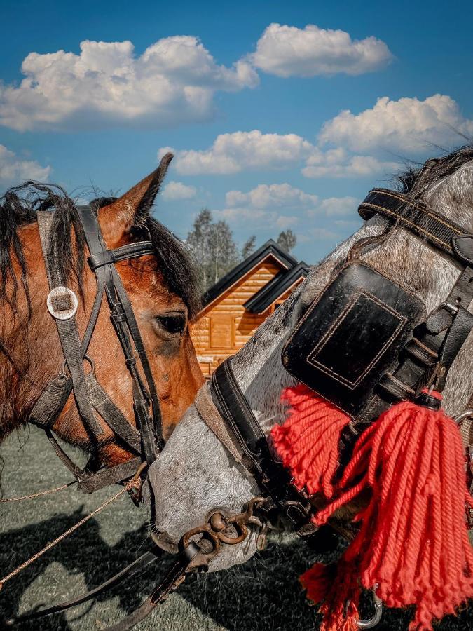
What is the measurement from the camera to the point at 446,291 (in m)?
1.11

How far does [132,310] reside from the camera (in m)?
2.12

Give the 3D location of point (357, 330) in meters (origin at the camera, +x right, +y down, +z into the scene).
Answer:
(0.31, 0.04, 1.11)

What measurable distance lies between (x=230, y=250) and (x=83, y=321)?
5747 centimetres

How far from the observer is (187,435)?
151 cm

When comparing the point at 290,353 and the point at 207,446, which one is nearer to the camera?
the point at 290,353

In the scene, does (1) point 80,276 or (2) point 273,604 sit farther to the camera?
(2) point 273,604

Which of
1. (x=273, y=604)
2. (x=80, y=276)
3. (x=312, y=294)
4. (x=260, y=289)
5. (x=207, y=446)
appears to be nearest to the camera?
(x=312, y=294)

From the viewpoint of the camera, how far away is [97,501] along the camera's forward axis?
6082 mm

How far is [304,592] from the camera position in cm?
396

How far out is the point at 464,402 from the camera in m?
1.18

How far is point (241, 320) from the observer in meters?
15.1

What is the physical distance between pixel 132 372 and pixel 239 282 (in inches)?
517

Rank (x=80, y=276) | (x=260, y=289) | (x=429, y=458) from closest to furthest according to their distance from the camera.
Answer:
(x=429, y=458) < (x=80, y=276) < (x=260, y=289)

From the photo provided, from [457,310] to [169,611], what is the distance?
378 cm

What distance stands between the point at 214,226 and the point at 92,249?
5768 cm

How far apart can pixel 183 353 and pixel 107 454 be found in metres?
0.66

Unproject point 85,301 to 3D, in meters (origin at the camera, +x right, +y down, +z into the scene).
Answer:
(-0.72, -0.07, 2.07)

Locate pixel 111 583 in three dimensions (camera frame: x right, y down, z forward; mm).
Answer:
(-595, 1271, 2055)

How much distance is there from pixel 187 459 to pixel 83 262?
112cm

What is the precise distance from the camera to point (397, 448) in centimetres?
105

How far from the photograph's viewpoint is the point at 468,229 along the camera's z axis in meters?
1.13

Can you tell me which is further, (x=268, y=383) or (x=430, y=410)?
(x=268, y=383)
